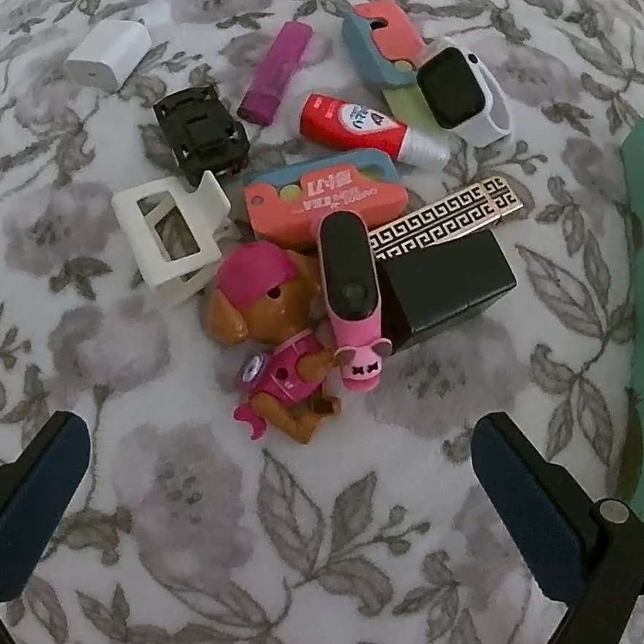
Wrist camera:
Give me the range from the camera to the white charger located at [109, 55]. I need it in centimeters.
I'd say 23.0 centimeters.
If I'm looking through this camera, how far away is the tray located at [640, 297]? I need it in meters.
Roughly 0.172 meters.
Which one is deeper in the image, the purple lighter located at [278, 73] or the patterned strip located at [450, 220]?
the purple lighter
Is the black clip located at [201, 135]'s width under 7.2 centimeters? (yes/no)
yes
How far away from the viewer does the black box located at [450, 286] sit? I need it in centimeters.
15.3 centimeters, roughly.
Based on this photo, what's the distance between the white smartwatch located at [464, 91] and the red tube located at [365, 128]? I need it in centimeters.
That's roughly 5.2 centimeters.
